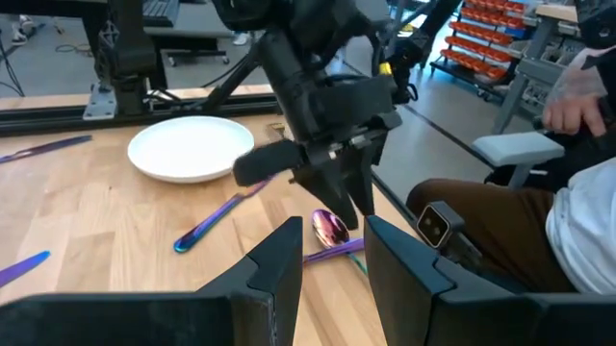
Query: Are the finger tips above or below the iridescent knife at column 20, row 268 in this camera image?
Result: above
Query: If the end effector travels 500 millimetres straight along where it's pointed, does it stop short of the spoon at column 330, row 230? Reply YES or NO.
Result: NO
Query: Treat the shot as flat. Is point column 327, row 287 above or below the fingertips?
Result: below
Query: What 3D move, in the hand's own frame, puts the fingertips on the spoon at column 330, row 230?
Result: 14 millimetres right, 144 millimetres down and 252 millimetres forward
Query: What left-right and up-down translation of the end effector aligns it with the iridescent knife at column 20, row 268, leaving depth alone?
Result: 318 millimetres left and 148 millimetres down
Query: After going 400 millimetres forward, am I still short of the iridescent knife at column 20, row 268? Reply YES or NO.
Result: NO
